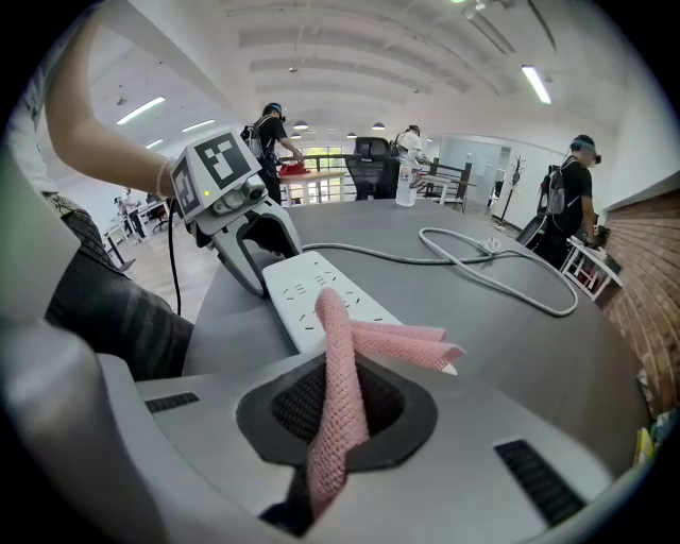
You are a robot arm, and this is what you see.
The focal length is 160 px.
How far off is the spot at pixel [368, 248] from whoever took this picture?
Answer: 0.305 metres.
Can you tell how far the spot at pixel [242, 253] is from the camera?
Answer: 0.173 metres.
Range to the spot at pixel [287, 278]?
Answer: 0.186 metres.
Which is the far one, the spot at pixel [321, 190] or the spot at pixel [268, 279]?
Answer: The spot at pixel [321, 190].
Camera-to-spot at pixel [241, 141] range?
Answer: 0.140 metres.
Depth of the spot at pixel [317, 141] from the viewer?
Answer: 3.865 metres.
How far off is the spot at pixel [241, 141] from the spot at pixel [368, 248]?
Answer: 0.260 metres.
